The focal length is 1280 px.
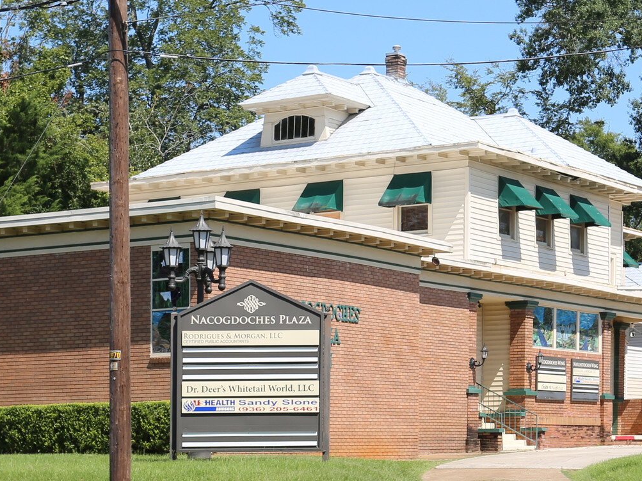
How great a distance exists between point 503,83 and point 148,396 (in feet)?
148

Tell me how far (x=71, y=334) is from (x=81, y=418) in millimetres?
2221

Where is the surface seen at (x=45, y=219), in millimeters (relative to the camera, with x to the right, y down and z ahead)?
(-5385, -418, 24835)

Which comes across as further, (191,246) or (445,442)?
(445,442)

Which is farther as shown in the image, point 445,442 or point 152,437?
point 445,442

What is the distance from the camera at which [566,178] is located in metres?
37.0

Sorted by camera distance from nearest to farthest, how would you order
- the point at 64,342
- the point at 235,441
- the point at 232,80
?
the point at 235,441 < the point at 64,342 < the point at 232,80

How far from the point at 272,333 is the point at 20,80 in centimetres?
2868

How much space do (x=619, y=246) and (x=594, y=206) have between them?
250 centimetres

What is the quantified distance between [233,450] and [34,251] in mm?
7235

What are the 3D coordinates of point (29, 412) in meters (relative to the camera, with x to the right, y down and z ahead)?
(-5.52, 3.27, 24.12)

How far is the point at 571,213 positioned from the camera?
120 feet

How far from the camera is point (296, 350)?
70.5 feet

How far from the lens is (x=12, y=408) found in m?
24.4

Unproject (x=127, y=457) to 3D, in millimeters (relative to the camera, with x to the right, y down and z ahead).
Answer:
(-2489, 2789, 16416)

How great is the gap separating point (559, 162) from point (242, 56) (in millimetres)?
21626

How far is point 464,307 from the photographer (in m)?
31.8

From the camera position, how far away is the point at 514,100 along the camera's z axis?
216ft

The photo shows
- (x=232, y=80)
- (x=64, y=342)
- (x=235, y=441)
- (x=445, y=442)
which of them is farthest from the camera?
(x=232, y=80)

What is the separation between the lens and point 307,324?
21.5 meters

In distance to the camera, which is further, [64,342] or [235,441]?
[64,342]

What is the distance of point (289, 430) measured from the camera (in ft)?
69.9

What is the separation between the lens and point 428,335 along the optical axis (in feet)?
98.7
